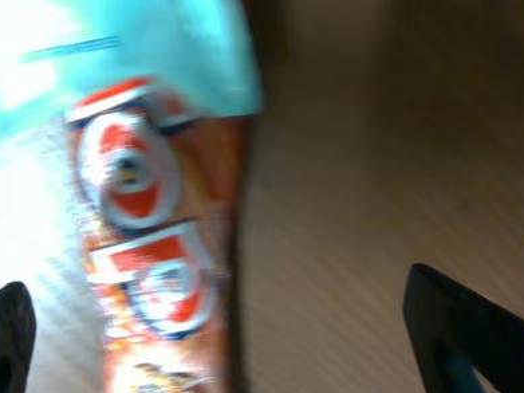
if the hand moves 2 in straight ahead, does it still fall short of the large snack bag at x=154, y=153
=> Nope
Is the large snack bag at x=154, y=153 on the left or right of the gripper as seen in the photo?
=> left
